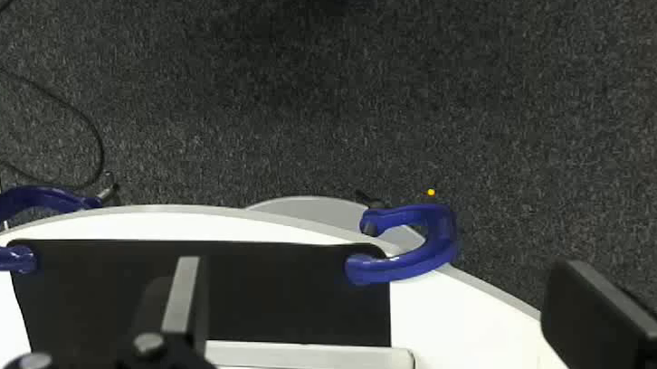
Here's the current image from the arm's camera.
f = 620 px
what is distance of point column 278, row 278 to the camera
(in m) Format: JSON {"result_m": 0.55}
Does point column 57, row 314 appear deeper in the image than point column 517, row 267? Format: JSON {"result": false}
Check whether the distance from the camera to point column 393, row 160 exceeds 0.8 m. Format: JSON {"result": true}
Distance, point column 393, row 160 to point column 102, row 40, in m? Format: JSON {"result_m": 0.66}
Estimate the real-world distance between point column 526, row 97 and point column 66, row 152. (in m) Format: JSON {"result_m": 0.99}
